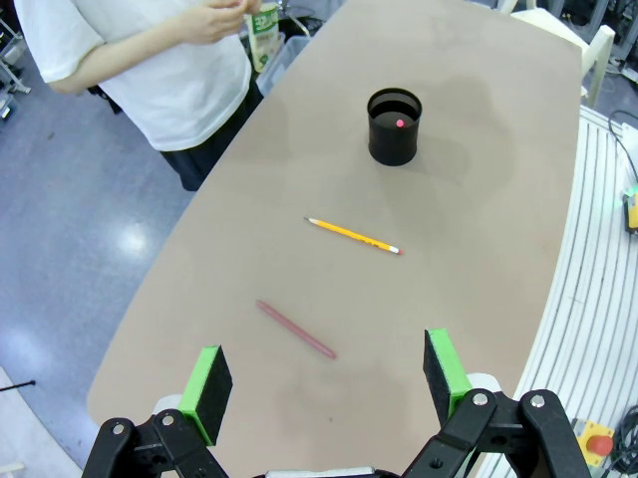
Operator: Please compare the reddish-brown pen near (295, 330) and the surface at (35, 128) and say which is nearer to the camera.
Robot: The reddish-brown pen near (295, 330)
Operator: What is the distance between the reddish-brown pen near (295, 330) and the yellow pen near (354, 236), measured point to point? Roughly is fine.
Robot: 0.16 m
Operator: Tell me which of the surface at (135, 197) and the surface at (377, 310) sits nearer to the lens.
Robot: The surface at (377, 310)
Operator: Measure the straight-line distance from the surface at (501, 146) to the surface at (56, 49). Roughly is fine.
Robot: 0.80 m
